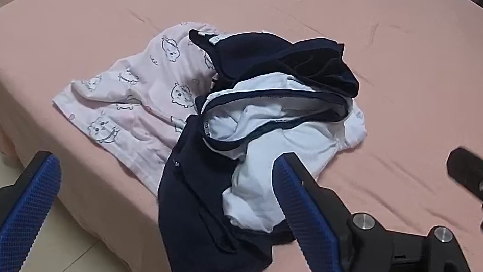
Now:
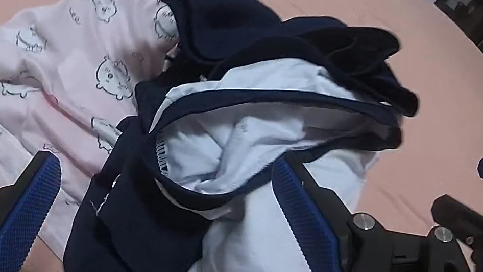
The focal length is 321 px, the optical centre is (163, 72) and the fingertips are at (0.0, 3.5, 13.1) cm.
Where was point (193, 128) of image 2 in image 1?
[222, 114]
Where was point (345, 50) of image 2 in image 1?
[306, 63]
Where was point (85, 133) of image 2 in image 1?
[167, 125]
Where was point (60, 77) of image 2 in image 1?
[150, 97]
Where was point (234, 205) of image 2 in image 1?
[243, 150]
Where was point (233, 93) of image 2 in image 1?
[239, 94]
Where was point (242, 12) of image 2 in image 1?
[255, 47]
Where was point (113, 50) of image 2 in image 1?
[180, 79]
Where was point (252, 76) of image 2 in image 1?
[250, 85]
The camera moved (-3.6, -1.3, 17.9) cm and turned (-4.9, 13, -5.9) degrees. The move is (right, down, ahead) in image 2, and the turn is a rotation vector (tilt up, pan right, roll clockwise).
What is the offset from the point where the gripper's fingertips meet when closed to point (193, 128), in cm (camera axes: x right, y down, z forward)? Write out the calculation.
In image 1: (222, 114)
Lens distortion: small
Corrected for the turn = (222, 114) rotated by (4.9, -13, 5.9) degrees = (145, 88)
Disparity in x = 145 - 193 = -48 px
Pixels from centre = 145 - 163 = -18 px
Depth = (focal length × move right - pixels from centre × move ahead) / disparity = (321 × (-3.6) - (-18) × 17.9) / (-48) = (-1155.6 - (-322.2)) / (-48) = -833.4 / (-48) = 17.4 cm
Right of the camera = (x - centre x) × depth / focal length = (193 - 163) × 17.4 / 321 = 1.6 cm
Down from the camera = (y - centre y) × depth / focal length = (128 - 72) × 17.4 / 321 = 3.0 cm
From the fingertips = (right, down, depth) - fingertips = (1.6, 3.0, 17.4) - (0.0, 3.5, 13.1) = (1.6, -0.5, 4.3) cm
Would closing now pinch that exact spot? no
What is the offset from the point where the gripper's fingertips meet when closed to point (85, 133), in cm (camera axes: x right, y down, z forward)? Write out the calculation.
In image 1: (167, 125)
Lens distortion: small
Corrected for the turn = (167, 125) rotated by (4.9, -13, 5.9) degrees = (89, 94)
Disparity in y = 94 - 133 = -39 px
Pixels from centre = 94 - 72 = 22 px
Depth = (focal length × move down - pixels from centre × move ahead) / disparity = (321 × (-1.3) - 22 × 17.9) / (-39) = (-417.3 - 393.8) / (-39) = -811.1 / (-39) = 20.8 cm
Right of the camera ≈ -5.3 cm
Down from the camera ≈ 4.1 cm
From the fingertips = (right, down, depth) - fingertips = (-5.3, 4.1, 20.8) - (0.0, 3.5, 13.1) = (-5.3, 0.6, 7.7) cm
Would closing now pinch that exact spot? no
